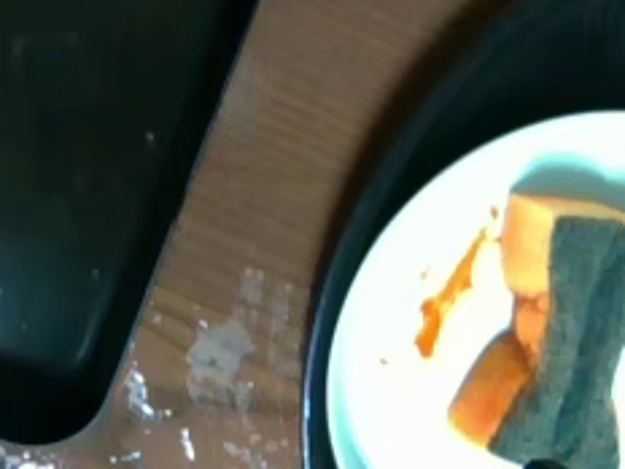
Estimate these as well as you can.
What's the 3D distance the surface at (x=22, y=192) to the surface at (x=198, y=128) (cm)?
6.5
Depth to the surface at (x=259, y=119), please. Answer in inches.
12.0
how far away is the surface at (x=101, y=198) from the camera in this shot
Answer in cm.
29.8
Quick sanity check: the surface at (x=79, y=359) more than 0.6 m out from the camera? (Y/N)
N.
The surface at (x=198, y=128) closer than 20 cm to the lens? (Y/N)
N.
